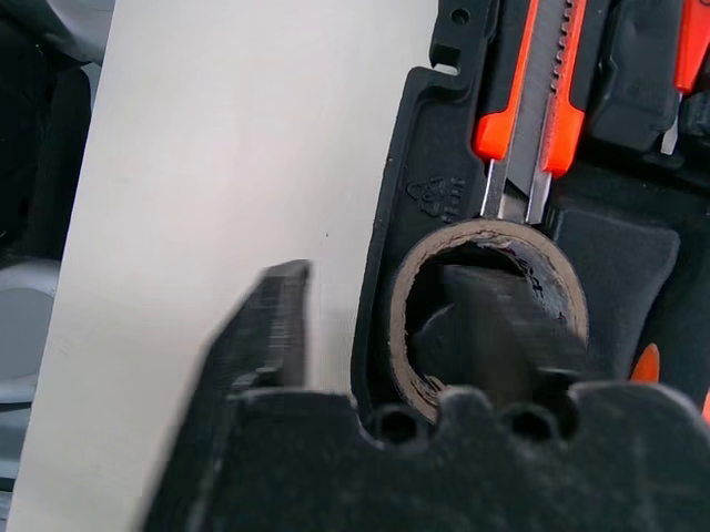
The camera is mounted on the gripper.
Given the point at (271,293) and the point at (112,80), return the one closer to the camera. Answer: The point at (271,293)
What's the depth of the point at (677,467) in this frame? Answer: 5.1 centimetres
What distance separates the point at (409,197) from the camera? Answer: 11.7 centimetres
What's the distance from my viewpoint to the point at (632,275)? Answer: 11.7 centimetres
I want to know how far the point at (409,197) is from the point at (677,467). Answer: 8.1 centimetres
